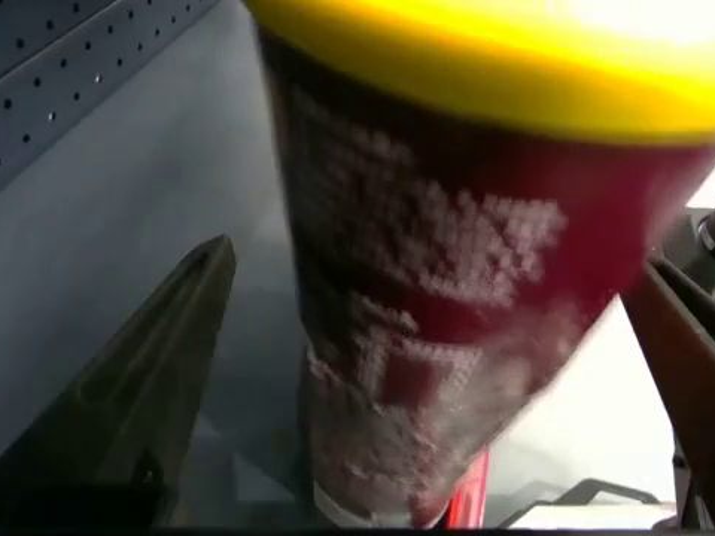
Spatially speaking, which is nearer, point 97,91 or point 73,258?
point 73,258

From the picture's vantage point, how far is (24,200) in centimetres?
30.4

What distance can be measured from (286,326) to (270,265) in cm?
4.1

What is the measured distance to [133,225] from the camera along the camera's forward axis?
0.959 ft

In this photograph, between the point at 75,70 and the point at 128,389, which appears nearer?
the point at 128,389

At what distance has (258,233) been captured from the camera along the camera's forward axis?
0.948ft

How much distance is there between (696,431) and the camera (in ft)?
0.288

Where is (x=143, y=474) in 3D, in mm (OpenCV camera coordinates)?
(-34, 33, 80)

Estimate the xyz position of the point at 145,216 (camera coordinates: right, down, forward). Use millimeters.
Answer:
(-125, -30, 297)

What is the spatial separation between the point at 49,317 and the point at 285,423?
5.22 inches

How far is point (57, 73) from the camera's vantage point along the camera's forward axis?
33.3cm

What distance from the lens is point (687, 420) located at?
0.090 metres

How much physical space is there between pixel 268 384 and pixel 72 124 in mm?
253

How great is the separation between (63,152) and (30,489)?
32.6cm

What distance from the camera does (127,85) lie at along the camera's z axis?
392mm

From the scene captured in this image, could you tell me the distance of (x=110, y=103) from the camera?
14.78 inches
